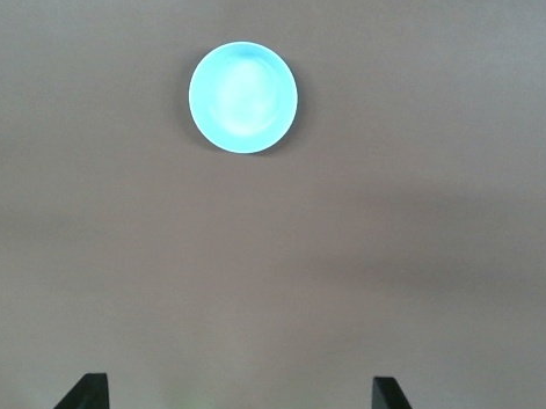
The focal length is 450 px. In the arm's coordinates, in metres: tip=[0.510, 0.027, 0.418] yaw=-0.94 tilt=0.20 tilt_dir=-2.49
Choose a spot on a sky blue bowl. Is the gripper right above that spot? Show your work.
Sky blue bowl: at (241, 88)
Spot straight below the gripper: (260, 165)
Error right in the picture ≈ -0.020 m
Error up in the picture ≈ 0.093 m
Picture right, in the arm's axes = (cos(yaw), sin(yaw)) = (cos(-0.94), sin(-0.94)) = (0.590, -0.808)
Picture up, in the arm's axes = (-sin(yaw), cos(yaw)) = (0.808, 0.590)
Move = error right * picture right + error up * picture up = -0.020 * (0.590, -0.808) + 0.093 * (0.808, 0.590) = (0.063, 0.071) m
Goal = tip + move = (0.510, 0.027) + (0.063, 0.071) = (0.573, 0.098) m
Length of the move = sqrt(0.063^2 + 0.071^2) = 0.095 m
Lined up (within 0.02 m)? 0.095 >= 0.02, so no
